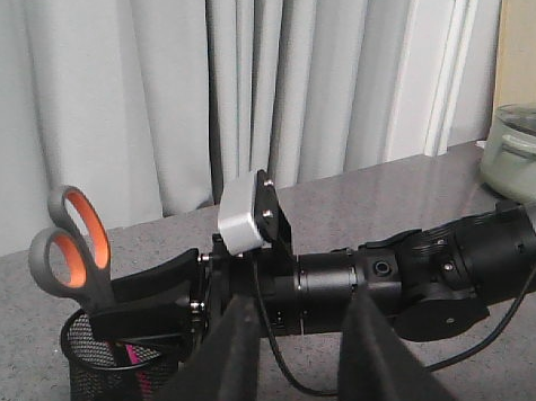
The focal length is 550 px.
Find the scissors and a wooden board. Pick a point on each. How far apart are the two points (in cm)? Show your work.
Scissors: pixel (89, 287), depth ~ 35.5 cm
Wooden board: pixel (533, 2), depth ~ 126.8 cm
Offset in the image plane ~ 80.3 cm
Depth offset = 126.8 - 35.5 = 91.3 cm
Total distance = sqrt(offset in the image plane**2 + depth offset**2) = sqrt(80.3**2 + 91.3**2) = 121.6 cm
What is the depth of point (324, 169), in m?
1.013
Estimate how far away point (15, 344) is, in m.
0.523
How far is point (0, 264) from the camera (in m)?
0.638
